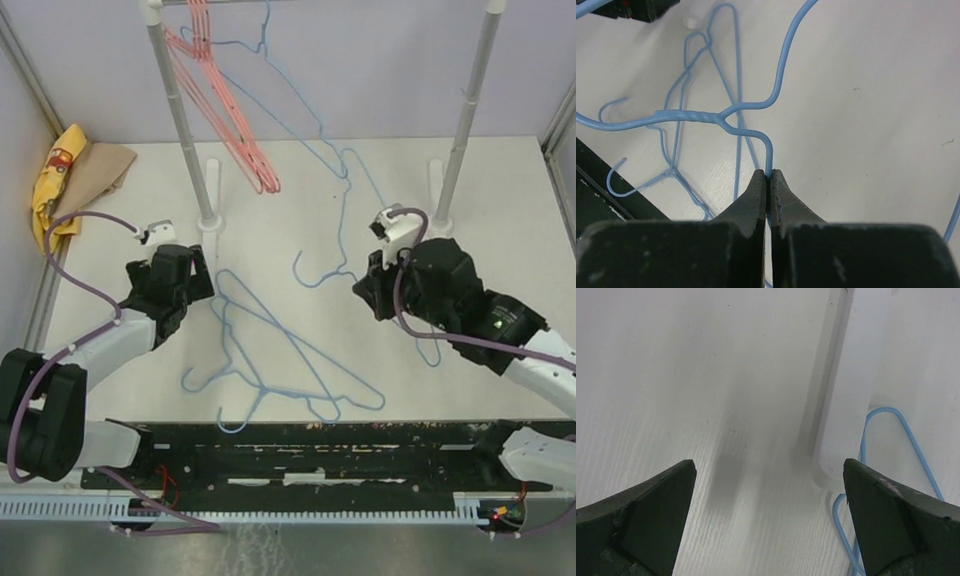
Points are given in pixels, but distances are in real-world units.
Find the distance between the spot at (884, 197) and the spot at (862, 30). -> approximately 0.24 m
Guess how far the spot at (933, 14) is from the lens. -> approximately 0.37 m
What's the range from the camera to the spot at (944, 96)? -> approximately 0.34 m
